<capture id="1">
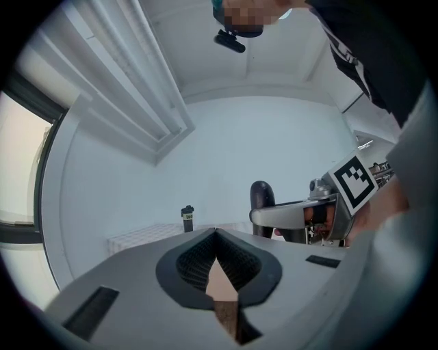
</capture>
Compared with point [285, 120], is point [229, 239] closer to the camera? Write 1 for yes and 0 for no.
1
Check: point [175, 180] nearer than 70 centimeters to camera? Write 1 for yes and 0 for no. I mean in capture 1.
0
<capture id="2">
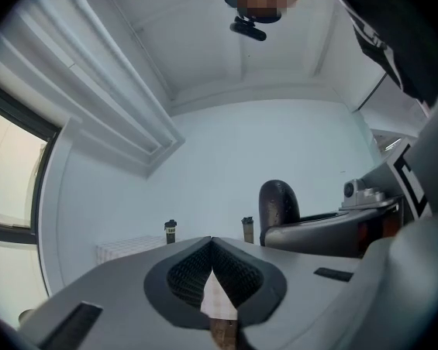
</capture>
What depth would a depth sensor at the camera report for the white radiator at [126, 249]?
62.8 centimeters
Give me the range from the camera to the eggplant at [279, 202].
9.8 centimeters
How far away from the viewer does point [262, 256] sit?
6.3 centimeters
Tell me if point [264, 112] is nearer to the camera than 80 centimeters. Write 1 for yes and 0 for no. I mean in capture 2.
0
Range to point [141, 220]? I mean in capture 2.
115.2 centimeters
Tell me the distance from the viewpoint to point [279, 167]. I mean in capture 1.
102.6 centimeters
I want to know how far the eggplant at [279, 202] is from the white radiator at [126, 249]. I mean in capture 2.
104.0 centimeters
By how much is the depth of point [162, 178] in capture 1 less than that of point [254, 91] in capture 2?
48.2 centimeters
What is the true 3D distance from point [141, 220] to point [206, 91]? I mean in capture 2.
217.6 centimeters
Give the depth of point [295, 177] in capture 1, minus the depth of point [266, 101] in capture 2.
-39.2 centimeters
